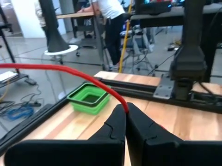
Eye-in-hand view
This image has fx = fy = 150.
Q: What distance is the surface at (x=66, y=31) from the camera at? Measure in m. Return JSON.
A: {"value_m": 3.844}
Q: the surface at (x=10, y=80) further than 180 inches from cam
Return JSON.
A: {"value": false}
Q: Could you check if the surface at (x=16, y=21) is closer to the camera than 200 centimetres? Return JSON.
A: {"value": false}
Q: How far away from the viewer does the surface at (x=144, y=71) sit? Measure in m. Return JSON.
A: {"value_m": 2.400}
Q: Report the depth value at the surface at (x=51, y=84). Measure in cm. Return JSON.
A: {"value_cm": 242.1}
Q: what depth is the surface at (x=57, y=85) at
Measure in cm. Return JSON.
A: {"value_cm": 236.3}
